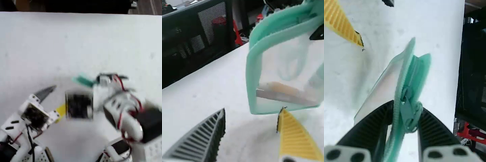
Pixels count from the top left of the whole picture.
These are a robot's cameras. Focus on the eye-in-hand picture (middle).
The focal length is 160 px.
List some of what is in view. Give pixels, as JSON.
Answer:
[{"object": "pouch", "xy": [287, 81]}, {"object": "dark mesh rack", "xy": [177, 50]}]

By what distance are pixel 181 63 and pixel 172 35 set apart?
5.23 inches

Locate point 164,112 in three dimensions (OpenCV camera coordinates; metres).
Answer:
(-0.206, 0.083, 0.401)

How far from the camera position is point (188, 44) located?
63.4 centimetres

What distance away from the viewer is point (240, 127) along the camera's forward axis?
12.09 inches

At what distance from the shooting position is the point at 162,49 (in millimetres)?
579

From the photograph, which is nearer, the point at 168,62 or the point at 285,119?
the point at 285,119

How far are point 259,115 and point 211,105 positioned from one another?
124 mm

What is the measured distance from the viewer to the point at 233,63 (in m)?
0.483

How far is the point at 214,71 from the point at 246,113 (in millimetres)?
204

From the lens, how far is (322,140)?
9.77 inches

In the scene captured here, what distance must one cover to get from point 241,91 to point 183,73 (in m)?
0.415

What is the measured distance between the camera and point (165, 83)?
0.683 m

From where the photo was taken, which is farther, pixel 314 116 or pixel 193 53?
pixel 193 53

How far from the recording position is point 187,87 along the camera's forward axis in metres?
0.456

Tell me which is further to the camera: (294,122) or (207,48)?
(207,48)

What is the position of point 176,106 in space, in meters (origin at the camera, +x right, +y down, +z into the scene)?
(-0.176, 0.068, 0.406)

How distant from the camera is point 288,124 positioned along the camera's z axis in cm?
11.7
